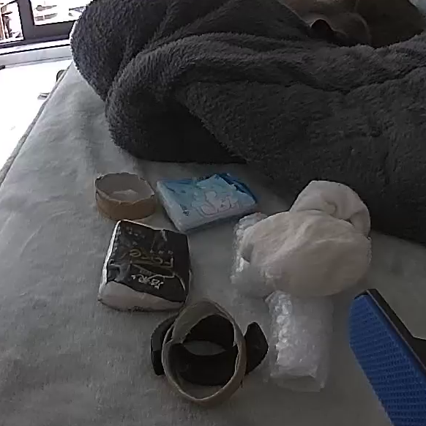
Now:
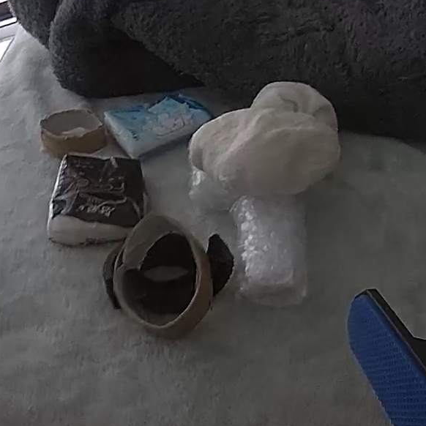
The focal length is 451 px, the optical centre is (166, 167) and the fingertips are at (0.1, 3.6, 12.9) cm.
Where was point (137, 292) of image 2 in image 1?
[181, 365]
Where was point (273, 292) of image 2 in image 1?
[296, 379]
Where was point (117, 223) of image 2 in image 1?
[165, 297]
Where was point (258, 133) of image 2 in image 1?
[305, 242]
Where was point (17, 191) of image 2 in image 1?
[67, 246]
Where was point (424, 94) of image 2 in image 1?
out of view
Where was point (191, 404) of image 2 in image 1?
out of view
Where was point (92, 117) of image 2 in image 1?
[145, 184]
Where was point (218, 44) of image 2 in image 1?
[272, 136]
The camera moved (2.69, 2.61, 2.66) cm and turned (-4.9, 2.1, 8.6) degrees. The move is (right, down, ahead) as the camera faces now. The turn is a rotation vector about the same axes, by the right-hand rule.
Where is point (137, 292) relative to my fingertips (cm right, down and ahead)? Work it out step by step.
In image 1: (181, 365)
Lens distortion: significant, but it mostly cancels in the depth
With the camera's turn undone = (181, 365) rotated by (4.9, -2.1, -8.6) degrees = (190, 317)
Disparity in x = 190 - 137 = 53 px
Pixels from centre = 190 - 166 = 24 px
Depth = (focal length · move right - pixels from centre · move ahead) / disparity = (451 · 2.69 - 24 · 2.66) / 53 = (1213.19 - 63.84) / 53 = 1149.35 / 53 = 21.7 cm
Right of the camera ≈ -1.4 cm
Down from the camera ≈ 6.2 cm
From the fingertips = (right, down, depth) - fingertips = (-1.4, 6.2, 21.7) - (0.1, 3.6, 12.9) = (-1.5, 2.6, 8.8) cm
Between the fingers? no
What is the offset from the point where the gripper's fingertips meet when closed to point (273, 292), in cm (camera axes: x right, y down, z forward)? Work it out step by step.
In image 1: (296, 379)
Lens distortion: too large to triangulate
Estimated depth ≈ 19.4 cm
Right of the camera ≈ 4.8 cm
Down from the camera ≈ 5.7 cm
From the fingertips = (right, down, depth) - fingertips = (4.8, 5.7, 19.4) - (0.1, 3.6, 12.9) = (4.7, 2.1, 6.5) cm
Between the fingers? no
